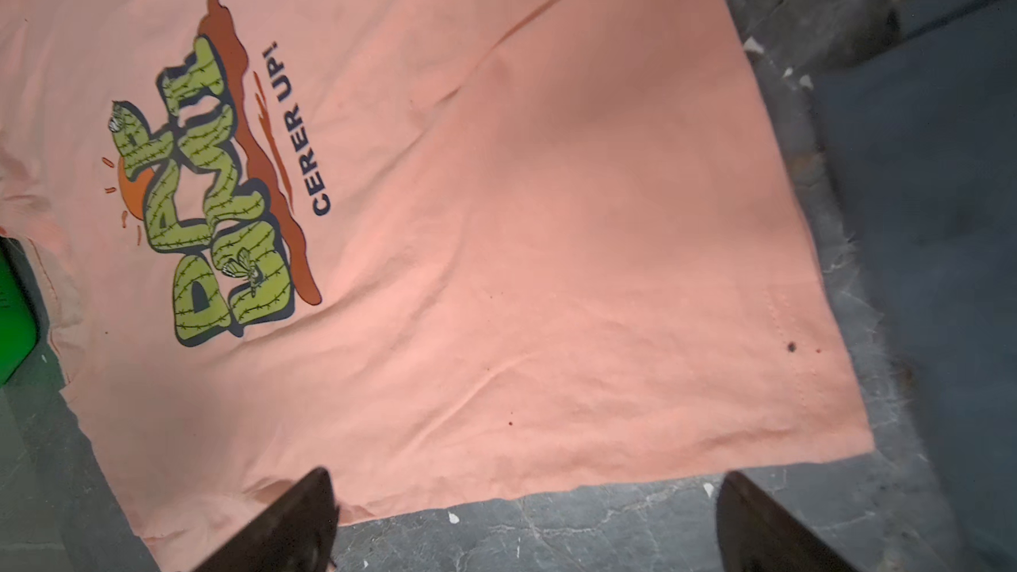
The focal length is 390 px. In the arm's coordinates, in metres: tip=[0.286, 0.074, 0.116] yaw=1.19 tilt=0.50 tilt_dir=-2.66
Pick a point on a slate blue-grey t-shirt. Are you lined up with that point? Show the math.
Slate blue-grey t-shirt: pixel (985, 190)
Going straight down, the gripper lands at: (606, 341)
Error right in the picture ≈ 0.120 m
Error up in the picture ≈ 0.067 m
Picture right, in the arm's axes = (cos(yaw), sin(yaw)) = (cos(1.19), sin(1.19)) = (0.372, 0.928)
Picture up, in the arm's axes = (-sin(yaw), cos(yaw)) = (-0.928, 0.372)
Move = error right * picture right + error up * picture up = 0.120 * (0.372, 0.928) + 0.067 * (-0.928, 0.372) = (-0.018, 0.136) m
Goal = tip + move = (0.286, 0.074) + (-0.018, 0.136) = (0.268, 0.210) m
Length of the move = sqrt((-0.018)^2 + 0.136^2) = 0.137 m
Lined up (within 0.02 m)? 0.137 >= 0.02, so no
